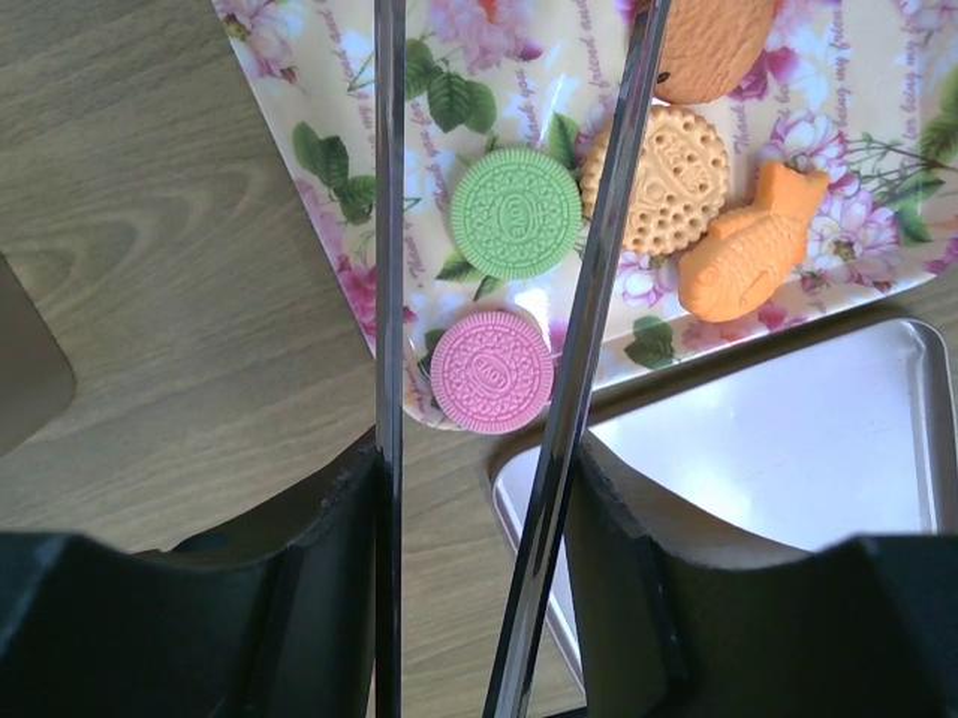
Which edge of the photo, left or right, is the beige waffle round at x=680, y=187 nearer to?
right

To crop the pink cookie out of this picture while leaving the beige waffle round in, which edge, right or left, should the crop come from?
left

If the arm reached for the image centre instead of the floral tray at x=849, y=93, which way would it need to shift to reach the floral tray at x=849, y=93, left or right?
right

If arms enter from the left and right edges of the photo and the nearer arm always does the grasp, should the left arm take the floral tray at x=849, y=93?
no

